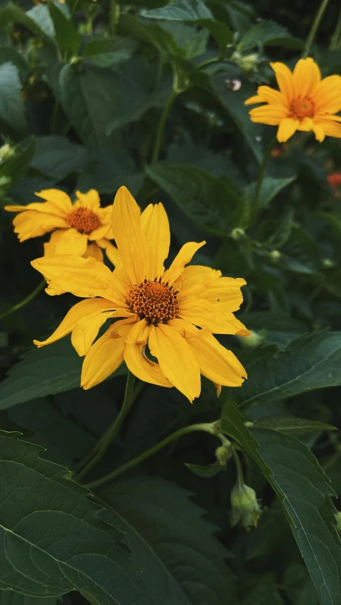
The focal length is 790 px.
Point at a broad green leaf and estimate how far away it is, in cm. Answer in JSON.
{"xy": [198, 195], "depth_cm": 35.3}
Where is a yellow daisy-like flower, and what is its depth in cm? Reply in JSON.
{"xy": [149, 306], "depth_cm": 24.0}
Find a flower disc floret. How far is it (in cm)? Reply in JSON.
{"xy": [154, 301], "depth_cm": 24.1}
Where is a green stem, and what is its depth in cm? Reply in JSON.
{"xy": [152, 451], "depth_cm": 26.3}
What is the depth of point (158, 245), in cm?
25.8
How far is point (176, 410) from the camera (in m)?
0.330
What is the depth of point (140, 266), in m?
0.252
